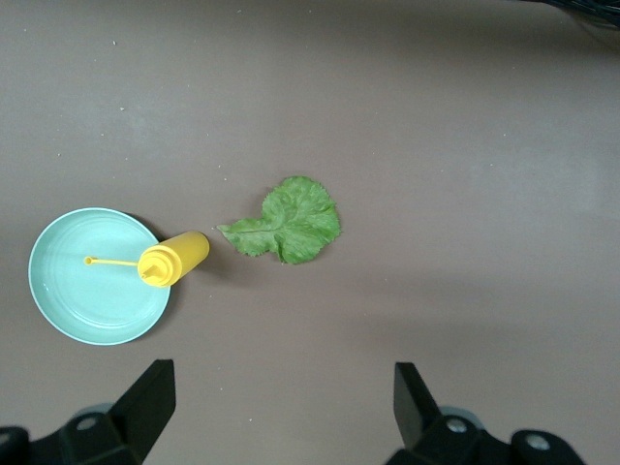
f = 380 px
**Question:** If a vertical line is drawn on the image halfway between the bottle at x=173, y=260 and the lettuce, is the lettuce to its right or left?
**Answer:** right

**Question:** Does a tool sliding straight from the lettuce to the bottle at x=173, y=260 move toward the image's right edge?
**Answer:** no

